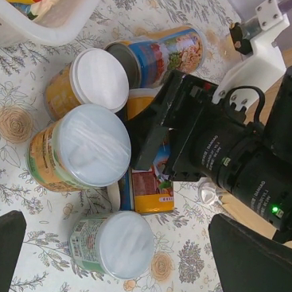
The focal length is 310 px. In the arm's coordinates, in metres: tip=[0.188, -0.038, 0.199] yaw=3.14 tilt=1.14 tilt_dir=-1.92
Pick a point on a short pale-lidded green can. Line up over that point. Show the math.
Short pale-lidded green can: pixel (111, 243)
Spot straight below the gripper: (0, 224)
Gap right in the picture ≈ 0.086 m
Gap up in the picture ≈ -0.019 m
Picture right, in the arm's axes = (cos(yaw), sin(yaw)) = (cos(3.14), sin(3.14)) = (-1.000, 0.002)
Picture up, in the arm's axes = (-sin(yaw), cos(yaw)) = (-0.002, -1.000)
Move = gap right × picture right + gap up × picture up = 0.086 × (-1.000, 0.002) + (-0.019) × (-0.002, -1.000) = (-0.086, 0.019) m
Goal = tip + move = (0.188, -0.038) + (-0.086, 0.019) = (0.102, -0.019) m
Length of the move = √((-0.086)² + 0.019²) = 0.088 m
Lined up to begin with (within 0.02 m)? 0.088 ≥ 0.02, so no
